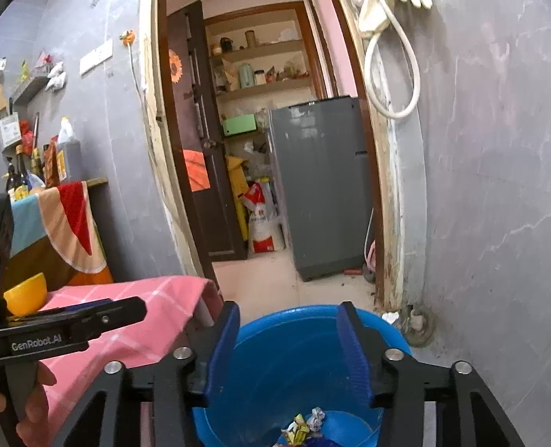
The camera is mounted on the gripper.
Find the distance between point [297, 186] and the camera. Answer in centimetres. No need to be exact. Approximately 108 centimetres.
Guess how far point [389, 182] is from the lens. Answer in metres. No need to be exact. Approximately 0.71 metres.
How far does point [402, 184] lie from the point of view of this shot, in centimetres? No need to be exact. Approximately 69 centimetres.
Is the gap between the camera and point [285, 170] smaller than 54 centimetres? No.
